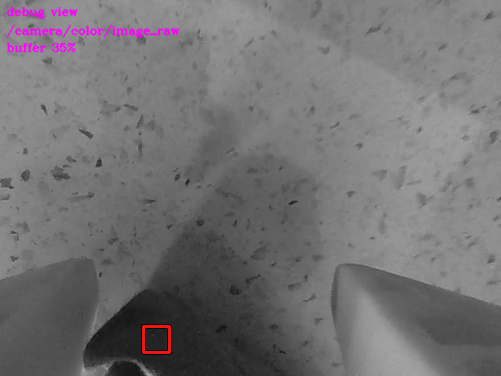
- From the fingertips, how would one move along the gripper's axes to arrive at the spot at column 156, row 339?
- left 0.011 meters; down 0.001 meters; back 0.014 meters
